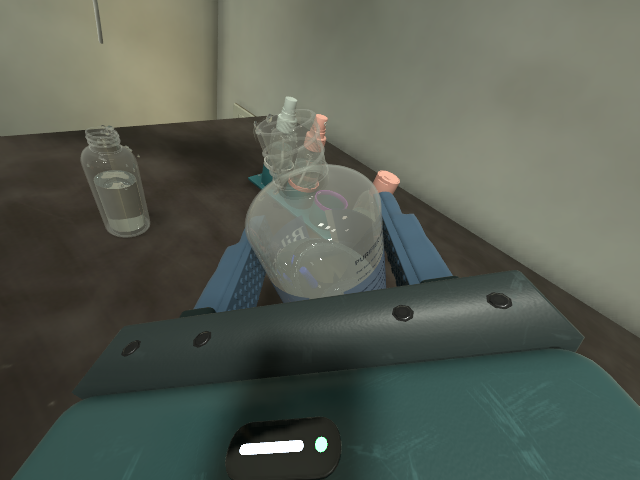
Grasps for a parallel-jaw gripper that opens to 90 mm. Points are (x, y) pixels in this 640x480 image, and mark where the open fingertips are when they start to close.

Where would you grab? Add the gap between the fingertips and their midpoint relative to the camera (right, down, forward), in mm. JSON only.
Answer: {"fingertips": [[63, 170], [151, 165]], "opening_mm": 55, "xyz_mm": [-164, -57, 198]}

